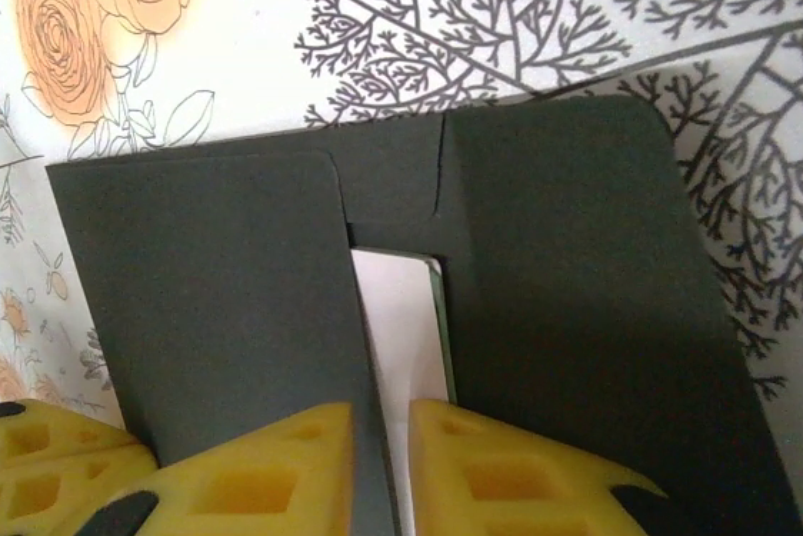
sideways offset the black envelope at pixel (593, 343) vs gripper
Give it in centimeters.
Right 2.6 cm.
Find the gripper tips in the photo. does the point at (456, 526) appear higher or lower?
Lower.
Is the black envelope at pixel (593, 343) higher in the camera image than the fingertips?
Yes.
